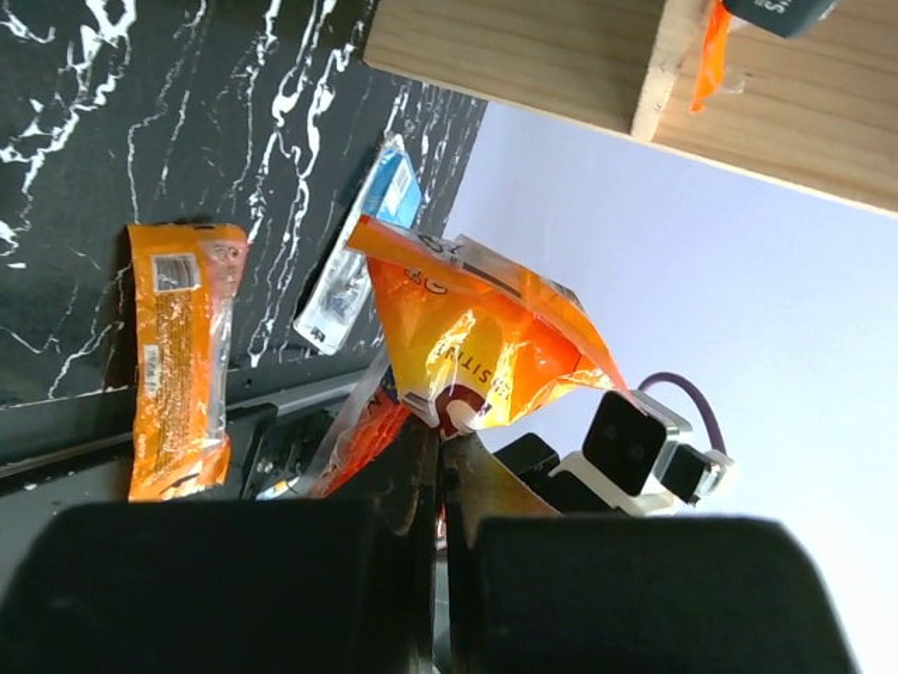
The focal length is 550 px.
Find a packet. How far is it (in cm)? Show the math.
Location: (491, 340)
Edges: (397, 229), (464, 433)
Span in the image = √((464 - 397)² + (433 - 229)²) = 215 px
Physical span ≈ 4.6 cm
Distance = focal length × physical span / span in the image = 550 × 4.6 / 215 = 11.8 cm
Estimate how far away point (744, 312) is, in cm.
72.3
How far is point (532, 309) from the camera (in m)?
0.11
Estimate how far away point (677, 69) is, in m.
0.24
